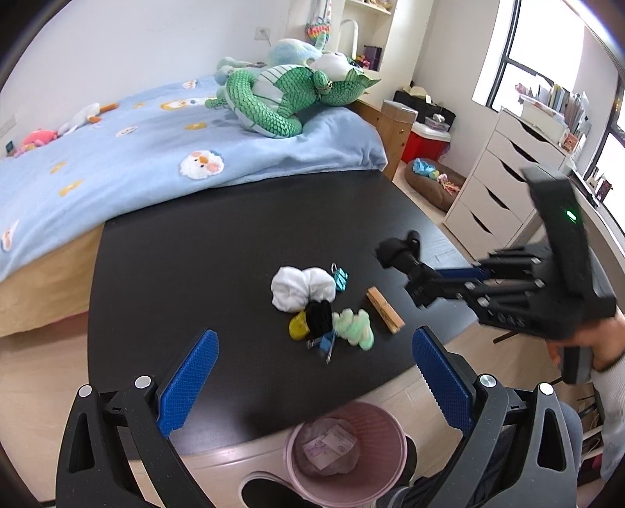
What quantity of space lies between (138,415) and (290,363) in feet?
0.622

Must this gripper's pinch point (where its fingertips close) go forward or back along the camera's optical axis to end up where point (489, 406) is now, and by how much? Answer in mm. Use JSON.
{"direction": "back", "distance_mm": 79}

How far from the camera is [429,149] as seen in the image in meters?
1.385

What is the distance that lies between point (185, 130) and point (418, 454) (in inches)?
42.83

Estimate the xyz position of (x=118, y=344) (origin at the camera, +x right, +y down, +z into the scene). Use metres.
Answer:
(-0.226, 0.091, 0.196)

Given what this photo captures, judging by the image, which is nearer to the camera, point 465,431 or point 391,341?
point 465,431

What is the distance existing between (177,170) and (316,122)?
32.6 centimetres

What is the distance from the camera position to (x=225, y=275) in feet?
0.921

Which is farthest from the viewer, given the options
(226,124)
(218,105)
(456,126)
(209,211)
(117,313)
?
(456,126)

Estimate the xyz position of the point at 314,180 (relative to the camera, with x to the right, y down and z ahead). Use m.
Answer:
(-0.002, -0.163, 0.445)

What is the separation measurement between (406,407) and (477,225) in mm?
843

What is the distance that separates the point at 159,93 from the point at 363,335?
1412 millimetres

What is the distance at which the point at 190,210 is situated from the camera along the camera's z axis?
0.346m

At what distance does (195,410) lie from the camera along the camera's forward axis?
177 millimetres

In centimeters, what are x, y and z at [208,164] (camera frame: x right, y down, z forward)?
(-19.1, -17.8, 37.2)

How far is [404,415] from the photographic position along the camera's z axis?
1.733 feet

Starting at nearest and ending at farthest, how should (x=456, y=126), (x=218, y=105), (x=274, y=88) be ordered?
1. (x=274, y=88)
2. (x=218, y=105)
3. (x=456, y=126)

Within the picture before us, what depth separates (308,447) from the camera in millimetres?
422

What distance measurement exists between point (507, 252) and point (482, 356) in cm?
71.5

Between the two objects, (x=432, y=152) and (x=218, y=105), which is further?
(x=432, y=152)

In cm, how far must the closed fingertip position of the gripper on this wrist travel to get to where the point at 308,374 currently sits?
11.8

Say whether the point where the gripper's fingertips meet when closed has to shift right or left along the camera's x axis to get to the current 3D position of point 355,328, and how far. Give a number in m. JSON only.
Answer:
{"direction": "right", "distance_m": 0.040}

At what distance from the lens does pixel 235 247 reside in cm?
31.2

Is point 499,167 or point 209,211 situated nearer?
point 209,211

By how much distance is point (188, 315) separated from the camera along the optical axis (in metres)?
0.240

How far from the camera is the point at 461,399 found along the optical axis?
0.203 ft

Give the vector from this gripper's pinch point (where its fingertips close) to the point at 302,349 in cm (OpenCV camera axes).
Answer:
(-1.3, 5.3, 10.8)
